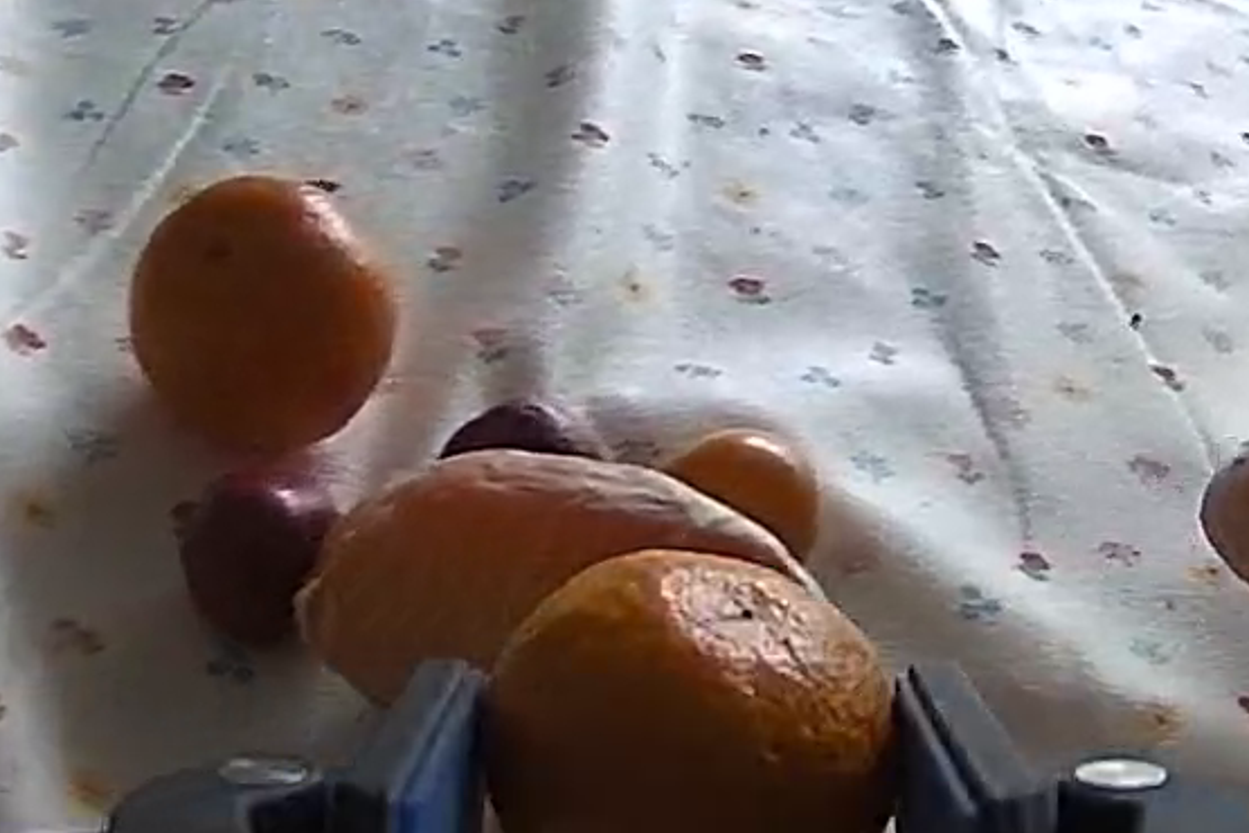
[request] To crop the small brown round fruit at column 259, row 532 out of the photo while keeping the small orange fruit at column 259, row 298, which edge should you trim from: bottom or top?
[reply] Bottom.
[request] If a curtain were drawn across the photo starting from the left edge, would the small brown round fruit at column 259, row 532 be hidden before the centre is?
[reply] Yes.
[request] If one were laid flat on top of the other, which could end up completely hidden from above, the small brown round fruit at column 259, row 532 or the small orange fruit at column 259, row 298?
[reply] The small brown round fruit.
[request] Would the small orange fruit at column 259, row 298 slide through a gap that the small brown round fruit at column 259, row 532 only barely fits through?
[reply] No.
